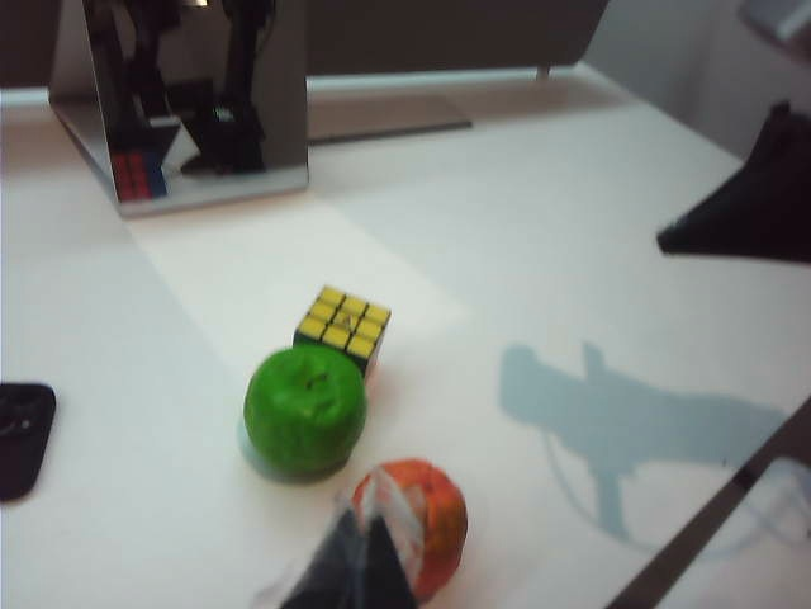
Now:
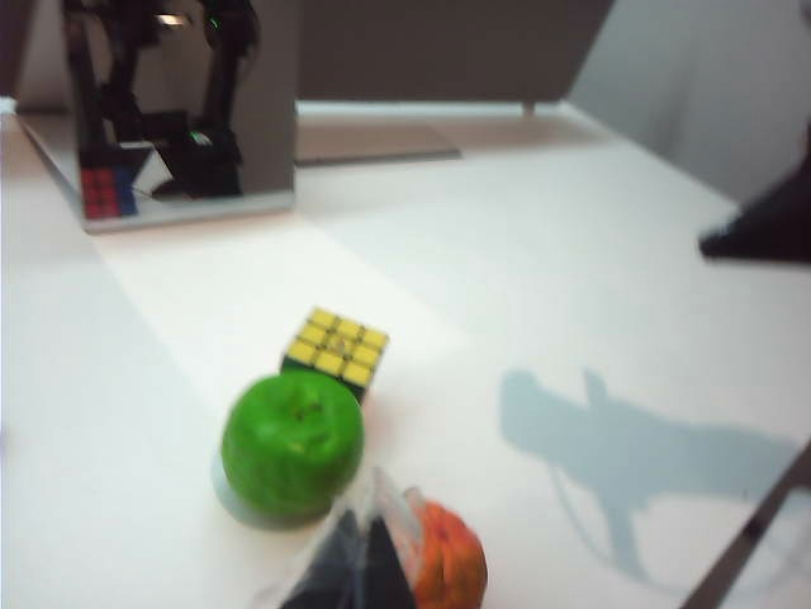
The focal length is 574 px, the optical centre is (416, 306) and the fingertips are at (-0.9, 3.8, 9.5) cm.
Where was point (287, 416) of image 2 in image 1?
[298, 385]
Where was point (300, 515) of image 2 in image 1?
[311, 471]
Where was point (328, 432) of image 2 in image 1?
[333, 399]
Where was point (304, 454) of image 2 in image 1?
[313, 418]
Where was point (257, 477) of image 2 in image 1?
[274, 437]
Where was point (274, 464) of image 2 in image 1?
[288, 426]
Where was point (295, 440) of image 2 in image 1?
[305, 406]
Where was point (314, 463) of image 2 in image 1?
[322, 425]
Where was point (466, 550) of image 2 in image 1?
[449, 500]
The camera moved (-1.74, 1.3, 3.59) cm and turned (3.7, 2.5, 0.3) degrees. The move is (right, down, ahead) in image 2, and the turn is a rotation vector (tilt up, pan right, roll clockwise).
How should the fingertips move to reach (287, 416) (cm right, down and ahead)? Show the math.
Match in image 1: (298, 385)
Lens distortion: small
Corrected for the turn = (298, 385) rotated by (-3.7, -2.5, -0.3) degrees = (271, 425)
Shift in x = 271 - 287 = -16 px
Pixels from centre = 271 - 416 = -145 px
Depth = (focal length * move right - pixels from centre * move ahead) / shift = (574 * (-1.74) - (-145) * 3.59) / (-16) = (-998.76 - (-520.55)) / (-16) = -478.21 / (-16) = 29.9 cm
Right of the camera = (x - centre x) * depth / focal length = (287 - 416) * 29.9 / 574 = -6.7 cm
Down from the camera = (y - centre y) * depth / focal length = (416 - 306) * 29.9 / 574 = 5.7 cm
From the fingertips = (right, down, depth) - fingertips = (-6.7, 5.7, 29.9) - (-0.9, 3.8, 9.5) = (-5.8, 1.9, 20.4) cm
Would the fingertips close on that exact spot? no
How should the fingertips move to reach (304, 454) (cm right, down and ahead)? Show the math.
Match in image 1: (313, 418)
Lens distortion: small
Corrected for the turn = (313, 418) rotated by (-3.7, -2.5, -0.3) degrees = (286, 459)
Shift in x = 286 - 304 = -18 px
Pixels from centre = 286 - 416 = -130 px
Depth = (focal length * move right - pixels from centre * move ahead) / shift = (574 * (-1.74) - (-130) * 3.59) / (-18) = (-998.76 - (-466.7)) / (-18) = -532.06 / (-18) = 29.6 cm
Right of the camera = (x - centre x) * depth / focal length = (304 - 416) * 29.6 / 574 = -5.8 cm
Down from the camera = (y - centre y) * depth / focal length = (454 - 306) * 29.6 / 574 = 7.6 cm
From the fingertips = (right, down, depth) - fingertips = (-5.8, 7.6, 29.6) - (-0.9, 3.8, 9.5) = (-4.9, 3.8, 20.1) cm
Would the fingertips close on that exact spot? no
